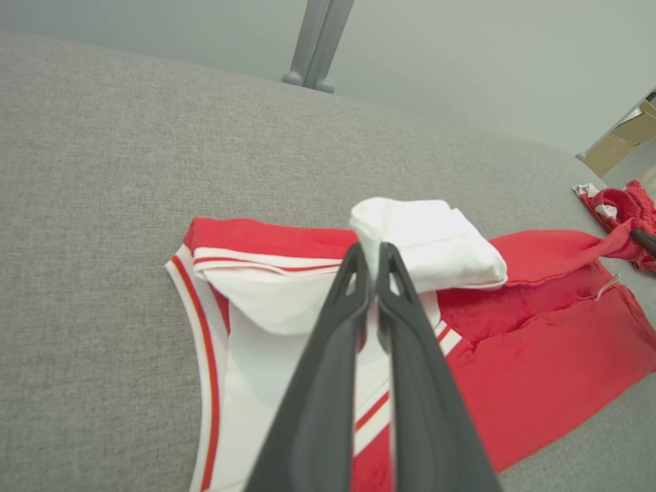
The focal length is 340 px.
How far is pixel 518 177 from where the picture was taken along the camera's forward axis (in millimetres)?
412

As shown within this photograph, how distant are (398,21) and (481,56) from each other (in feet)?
0.731

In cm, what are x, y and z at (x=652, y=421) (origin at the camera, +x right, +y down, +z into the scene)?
(29.6, 16.3, 26.4)

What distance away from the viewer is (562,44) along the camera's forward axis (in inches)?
27.00

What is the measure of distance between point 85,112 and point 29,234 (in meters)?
0.109

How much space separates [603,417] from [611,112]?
1075 millimetres

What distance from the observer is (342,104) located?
1.218ft

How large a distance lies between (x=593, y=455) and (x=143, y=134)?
407 millimetres

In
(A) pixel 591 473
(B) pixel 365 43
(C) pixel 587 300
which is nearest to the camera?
(A) pixel 591 473

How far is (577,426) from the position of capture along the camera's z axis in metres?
0.225

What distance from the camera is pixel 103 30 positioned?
0.529 m

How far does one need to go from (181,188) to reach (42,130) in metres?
0.095

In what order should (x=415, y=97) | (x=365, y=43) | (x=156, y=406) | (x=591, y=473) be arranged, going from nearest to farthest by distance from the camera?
(x=156, y=406), (x=591, y=473), (x=365, y=43), (x=415, y=97)

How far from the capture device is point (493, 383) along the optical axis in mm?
219

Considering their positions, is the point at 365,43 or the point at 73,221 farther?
the point at 365,43

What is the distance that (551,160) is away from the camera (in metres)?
0.513

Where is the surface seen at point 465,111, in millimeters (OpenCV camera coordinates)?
(350, -342, 795)

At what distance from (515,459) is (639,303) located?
11.80 inches

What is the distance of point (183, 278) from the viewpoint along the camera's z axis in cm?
19.2

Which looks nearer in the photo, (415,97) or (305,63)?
(305,63)

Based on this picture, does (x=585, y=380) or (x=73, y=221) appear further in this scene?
(x=585, y=380)

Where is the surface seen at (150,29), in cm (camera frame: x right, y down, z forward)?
(-28.7, -35.1, 54.2)

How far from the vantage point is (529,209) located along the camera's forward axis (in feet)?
1.202
